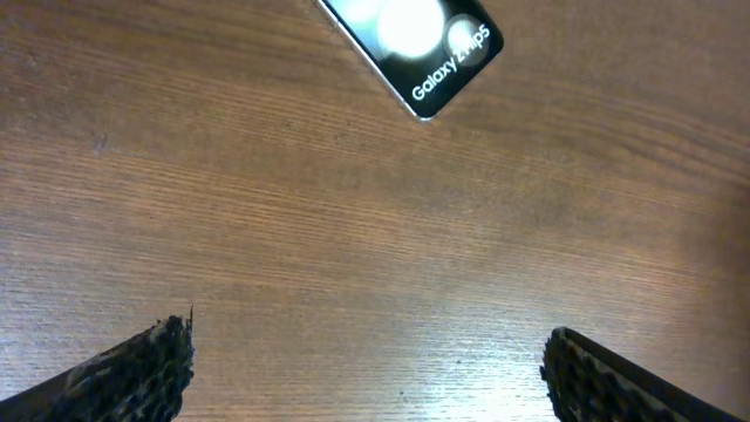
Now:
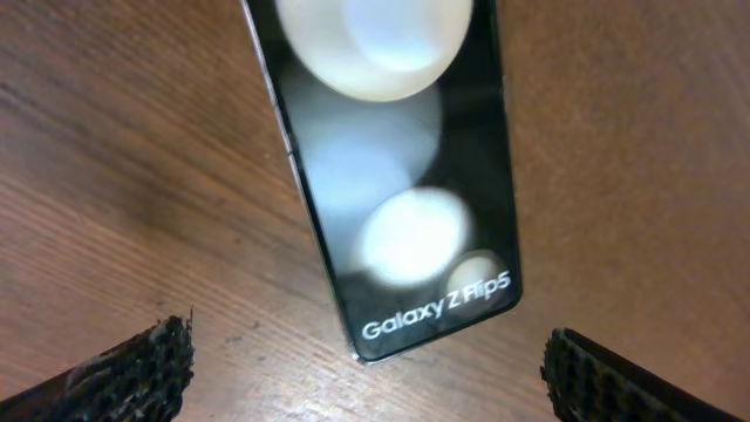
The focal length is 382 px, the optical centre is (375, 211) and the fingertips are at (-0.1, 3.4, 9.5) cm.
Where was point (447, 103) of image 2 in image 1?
out of view
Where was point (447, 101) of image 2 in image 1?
out of view
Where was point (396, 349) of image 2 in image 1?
[442, 102]
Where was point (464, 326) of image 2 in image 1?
[476, 72]
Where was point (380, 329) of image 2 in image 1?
[423, 91]
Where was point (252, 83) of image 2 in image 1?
out of view
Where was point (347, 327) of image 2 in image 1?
[401, 96]
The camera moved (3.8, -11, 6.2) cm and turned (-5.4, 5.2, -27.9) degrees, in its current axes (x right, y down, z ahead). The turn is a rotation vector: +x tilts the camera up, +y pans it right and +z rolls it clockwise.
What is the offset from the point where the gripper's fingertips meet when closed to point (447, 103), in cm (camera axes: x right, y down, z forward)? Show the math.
Match in image 1: out of view, so can't triangulate
Depth by eye: about 12.2 cm
Right of the camera = (x - centre x) * depth / focal length = (447 - 375) * 12.2 / 382 = 2.3 cm
Down from the camera = (y - centre y) * depth / focal length = (103 - 211) * 12.2 / 382 = -3.4 cm
From the fingertips = (right, down, depth) - fingertips = (2.3, -3.4, 12.2) - (-0.1, 3.4, 9.5) = (2.4, -6.8, 2.7) cm
Between the fingers? no
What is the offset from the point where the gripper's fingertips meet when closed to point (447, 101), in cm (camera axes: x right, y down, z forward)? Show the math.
Match in image 1: out of view, so can't triangulate
Depth by eye: about 12.2 cm
Right of the camera = (x - centre x) * depth / focal length = (447 - 375) * 12.2 / 382 = 2.3 cm
Down from the camera = (y - centre y) * depth / focal length = (101 - 211) * 12.2 / 382 = -3.5 cm
From the fingertips = (right, down, depth) - fingertips = (2.3, -3.5, 12.2) - (-0.1, 3.4, 9.5) = (2.4, -6.9, 2.7) cm
Between the fingers? no
